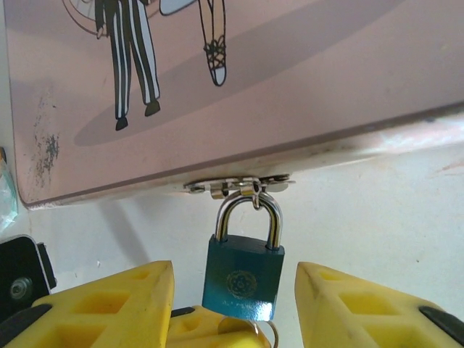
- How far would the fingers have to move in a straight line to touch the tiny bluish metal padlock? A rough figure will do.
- 10 mm
